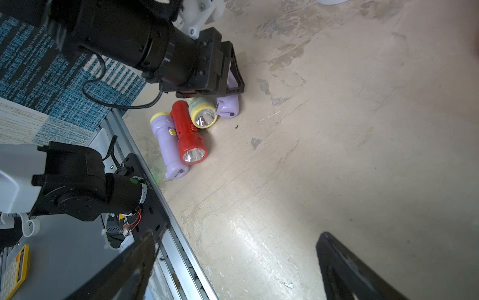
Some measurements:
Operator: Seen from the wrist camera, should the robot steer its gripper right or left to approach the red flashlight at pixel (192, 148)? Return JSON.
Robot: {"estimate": "left"}
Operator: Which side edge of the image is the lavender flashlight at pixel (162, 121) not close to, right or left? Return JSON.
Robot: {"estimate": "right"}
